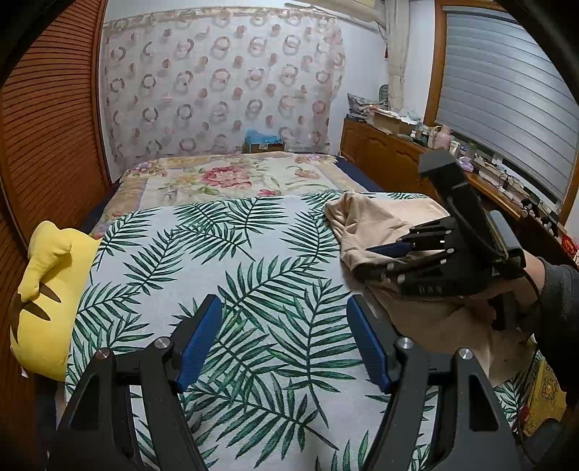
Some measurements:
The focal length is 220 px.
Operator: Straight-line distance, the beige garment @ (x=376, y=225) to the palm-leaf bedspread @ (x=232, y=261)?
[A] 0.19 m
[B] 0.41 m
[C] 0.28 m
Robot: A
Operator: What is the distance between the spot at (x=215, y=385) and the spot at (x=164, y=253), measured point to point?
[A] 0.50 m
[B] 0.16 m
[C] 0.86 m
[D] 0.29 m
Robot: B
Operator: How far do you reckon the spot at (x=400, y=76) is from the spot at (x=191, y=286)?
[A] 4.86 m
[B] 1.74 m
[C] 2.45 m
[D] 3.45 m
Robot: C
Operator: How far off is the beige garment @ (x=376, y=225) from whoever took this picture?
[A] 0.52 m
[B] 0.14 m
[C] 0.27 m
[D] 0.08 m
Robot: C
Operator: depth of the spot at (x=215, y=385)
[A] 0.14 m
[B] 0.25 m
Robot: A
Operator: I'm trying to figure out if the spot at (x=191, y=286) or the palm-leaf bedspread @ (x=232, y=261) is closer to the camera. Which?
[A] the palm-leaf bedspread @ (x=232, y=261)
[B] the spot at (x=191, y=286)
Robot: B
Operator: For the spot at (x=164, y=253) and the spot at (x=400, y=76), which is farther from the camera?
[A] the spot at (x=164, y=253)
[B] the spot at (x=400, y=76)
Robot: B
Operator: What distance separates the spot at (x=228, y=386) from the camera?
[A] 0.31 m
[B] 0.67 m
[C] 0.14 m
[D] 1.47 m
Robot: C
